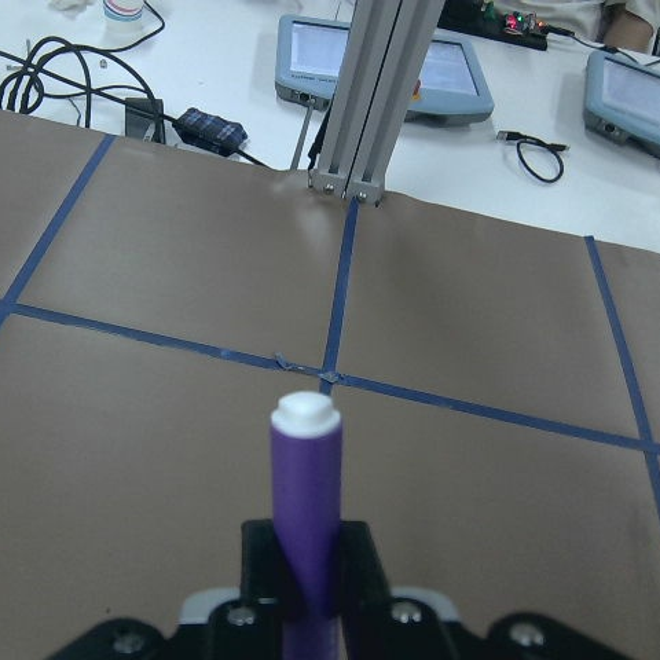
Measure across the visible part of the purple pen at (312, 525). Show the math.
Real size ≈ 1.4 cm
Edges: (275, 525), (338, 525)
Size in pixels = 338 - 275 = 63 px
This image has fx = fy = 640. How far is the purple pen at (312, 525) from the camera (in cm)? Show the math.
Depth = focal length · real size / size in pixels = 640 · 1.4 / 63 = 14.2 cm
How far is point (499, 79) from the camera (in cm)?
95.9
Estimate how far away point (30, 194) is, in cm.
55.5
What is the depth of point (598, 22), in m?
1.269
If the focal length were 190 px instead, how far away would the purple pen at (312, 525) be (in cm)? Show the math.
Depth = focal length · real size / size in pixels = 190 · 1.4 / 63 = 4.2 cm
